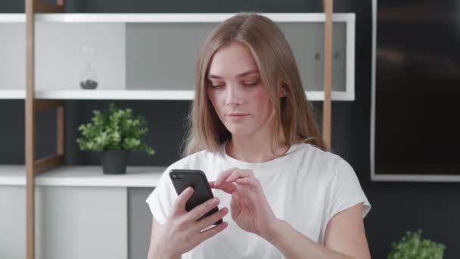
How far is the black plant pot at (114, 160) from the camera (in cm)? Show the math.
Endpoints: (101, 161), (127, 161)
Physical span ≈ 11.3 cm
Span in pixels = 127 - 101 = 26 px
Focal length ≈ 740 px
Depth = focal length * physical span / span in pixels = 740 * 11.3 / 26 = 321.6 cm
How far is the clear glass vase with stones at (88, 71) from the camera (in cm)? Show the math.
Endpoints: (88, 43), (88, 89)
Physical span ≈ 21.0 cm
Span in pixels = 89 - 43 = 46 px
Depth = focal length * physical span / span in pixels = 740 * 21.0 / 46 = 337.8 cm
